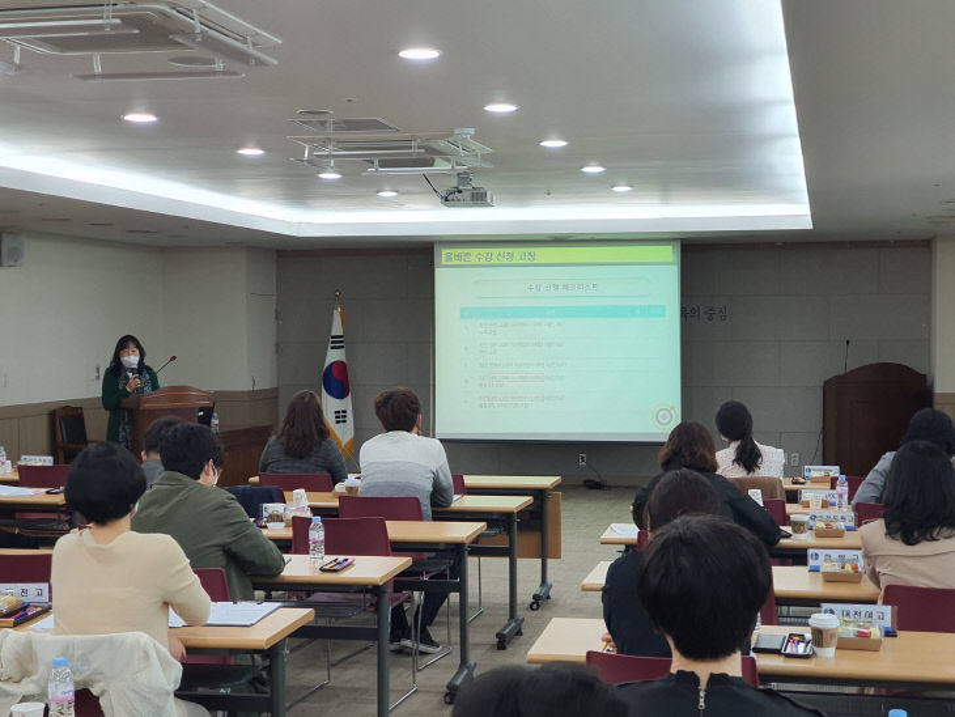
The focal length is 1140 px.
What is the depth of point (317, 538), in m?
4.648
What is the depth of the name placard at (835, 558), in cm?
436.3
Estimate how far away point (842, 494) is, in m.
6.119
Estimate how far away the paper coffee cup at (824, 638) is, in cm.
331.2
